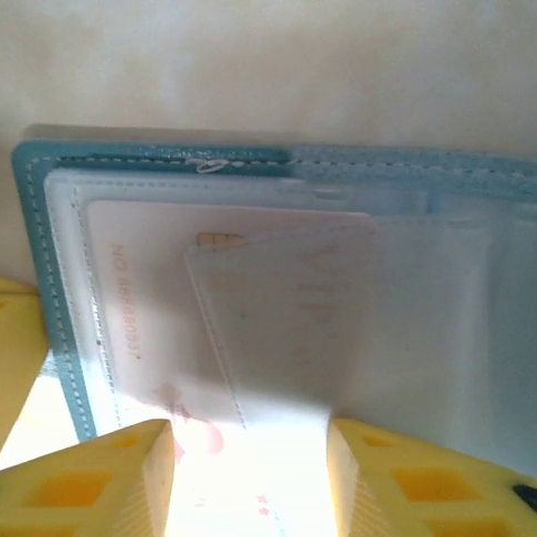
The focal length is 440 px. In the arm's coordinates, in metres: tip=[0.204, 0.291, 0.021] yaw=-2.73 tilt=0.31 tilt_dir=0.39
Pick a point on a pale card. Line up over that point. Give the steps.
Pale card: at (141, 324)
Spot straight below the gripper: (255, 428)
Error right in the picture ≈ -0.025 m
Error up in the picture ≈ 0.023 m
Picture right, in the arm's axes = (cos(yaw), sin(yaw)) = (cos(-2.73), sin(-2.73)) = (-0.916, -0.400)
Picture up, in the arm's axes = (-sin(yaw), cos(yaw)) = (0.400, -0.916)
Move = error right × picture right + error up × picture up = -0.025 × (-0.916, -0.400) + 0.023 × (0.400, -0.916) = (0.032, -0.011) m
New position = tip + move = (0.204, 0.291) + (0.032, -0.011) = (0.236, 0.280) m
Length of the move = √(0.032² + (-0.011)²) = 0.034 m
Already lined up (within 0.02 m)? 0.034 ≥ 0.02, so no
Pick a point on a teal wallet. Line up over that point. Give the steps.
Teal wallet: at (38, 254)
Spot straight below the gripper: (255, 428)
Error right in the picture ≈ -0.050 m
Error up in the picture ≈ 0.035 m
Picture right, in the arm's axes = (cos(yaw), sin(yaw)) = (cos(-2.73), sin(-2.73)) = (-0.916, -0.400)
Picture up, in the arm's axes = (-sin(yaw), cos(yaw)) = (0.400, -0.916)
Move = error right × picture right + error up × picture up = -0.050 × (-0.916, -0.400) + 0.035 × (0.400, -0.916) = (0.060, -0.012) m
New position = tip + move = (0.204, 0.291) + (0.060, -0.012) = (0.264, 0.279) m
Length of the move = √(0.060² + (-0.012)²) = 0.061 m
Already lined up (within 0.02 m)? 0.061 ≥ 0.02, so no
